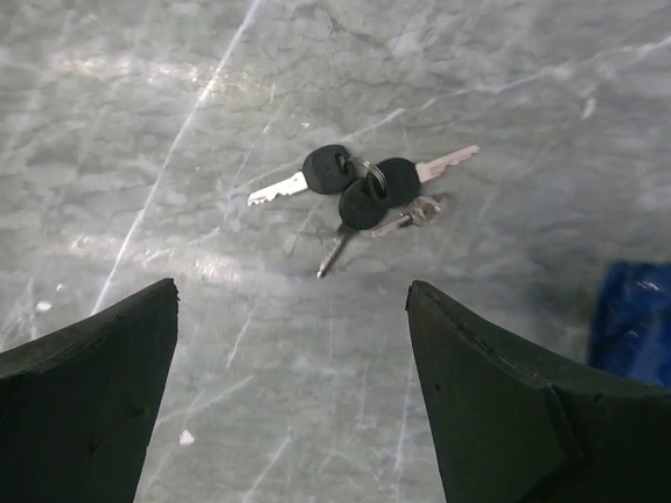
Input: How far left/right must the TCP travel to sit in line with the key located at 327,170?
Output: Right 0.5 inches.
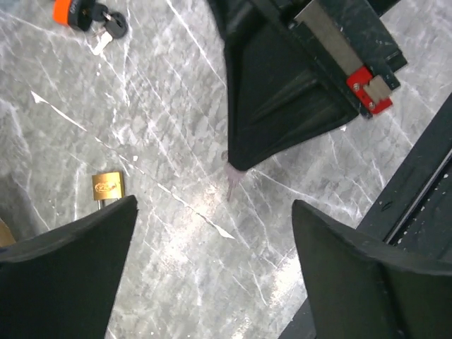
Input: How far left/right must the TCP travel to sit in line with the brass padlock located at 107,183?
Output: Left 5.4 inches.
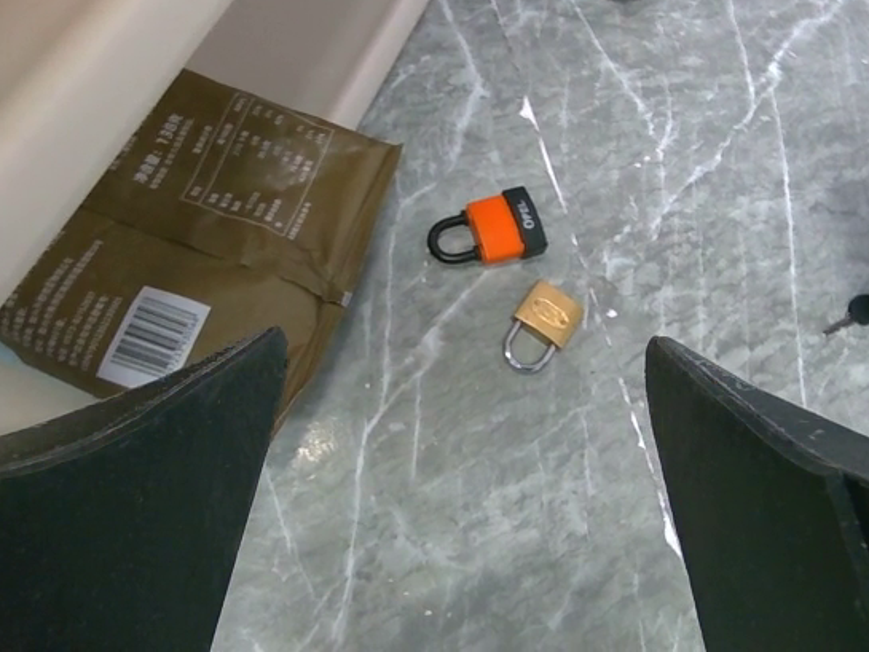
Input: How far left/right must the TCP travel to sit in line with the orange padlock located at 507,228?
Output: Right 0.6 inches.
